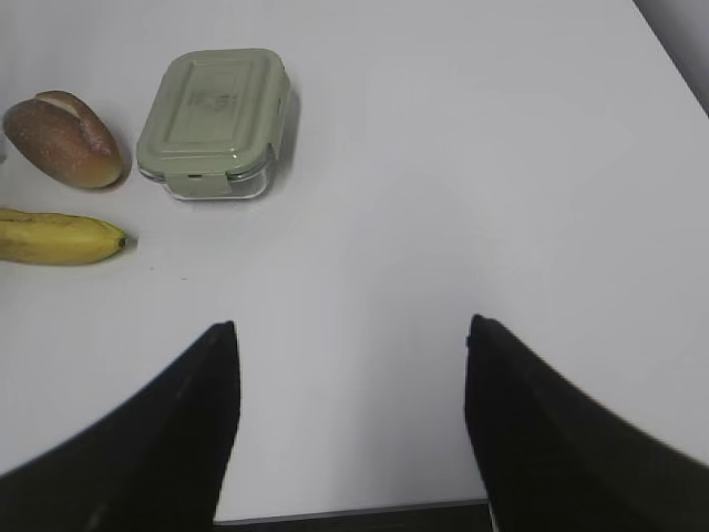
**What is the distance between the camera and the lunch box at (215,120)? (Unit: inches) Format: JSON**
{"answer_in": 16.4}

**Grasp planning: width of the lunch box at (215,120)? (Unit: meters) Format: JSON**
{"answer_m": 0.107}

